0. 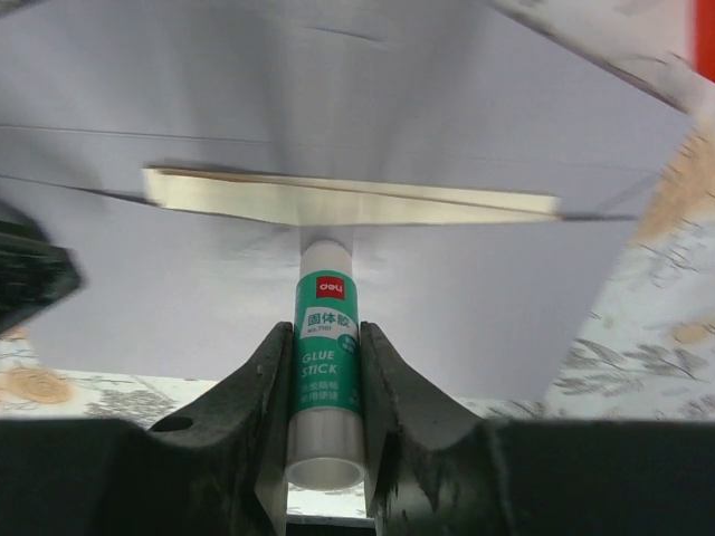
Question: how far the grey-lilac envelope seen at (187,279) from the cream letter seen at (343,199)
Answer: 6.6 cm

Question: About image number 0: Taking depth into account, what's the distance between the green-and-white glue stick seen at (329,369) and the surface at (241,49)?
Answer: 8.6 cm

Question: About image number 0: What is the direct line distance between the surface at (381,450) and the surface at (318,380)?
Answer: 3.7 cm

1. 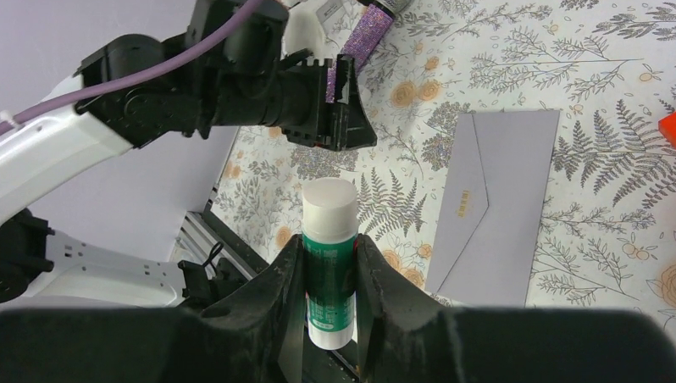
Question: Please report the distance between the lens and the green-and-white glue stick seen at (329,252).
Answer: 12.1 cm

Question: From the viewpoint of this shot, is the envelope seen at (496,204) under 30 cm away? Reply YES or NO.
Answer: NO

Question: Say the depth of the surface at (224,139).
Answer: 83.5 cm

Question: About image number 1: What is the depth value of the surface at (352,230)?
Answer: 12.2 cm

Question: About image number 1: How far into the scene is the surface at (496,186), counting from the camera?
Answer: 40.8 cm

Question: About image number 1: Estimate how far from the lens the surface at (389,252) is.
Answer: 48.4 cm

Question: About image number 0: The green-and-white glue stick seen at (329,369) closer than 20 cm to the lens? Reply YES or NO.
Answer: YES

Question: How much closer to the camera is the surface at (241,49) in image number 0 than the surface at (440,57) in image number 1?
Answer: 36.7 cm

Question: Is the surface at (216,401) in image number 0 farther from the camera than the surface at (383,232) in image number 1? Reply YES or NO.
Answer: NO

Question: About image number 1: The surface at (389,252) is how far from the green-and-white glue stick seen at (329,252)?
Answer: 37.5 cm

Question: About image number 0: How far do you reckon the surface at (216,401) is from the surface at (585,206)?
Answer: 12.9 cm

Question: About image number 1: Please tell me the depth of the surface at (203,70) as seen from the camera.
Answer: 29.7 cm

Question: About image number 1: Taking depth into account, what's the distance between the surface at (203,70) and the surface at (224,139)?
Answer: 55.9 cm

